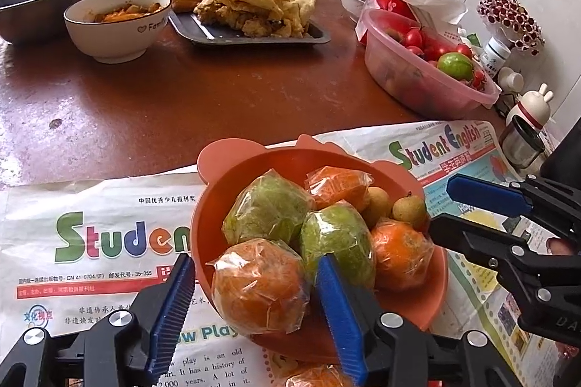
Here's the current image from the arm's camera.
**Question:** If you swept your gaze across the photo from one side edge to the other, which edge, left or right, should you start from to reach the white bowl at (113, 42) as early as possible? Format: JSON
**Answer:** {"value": "left"}

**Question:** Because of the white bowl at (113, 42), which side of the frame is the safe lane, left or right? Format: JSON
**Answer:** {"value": "right"}

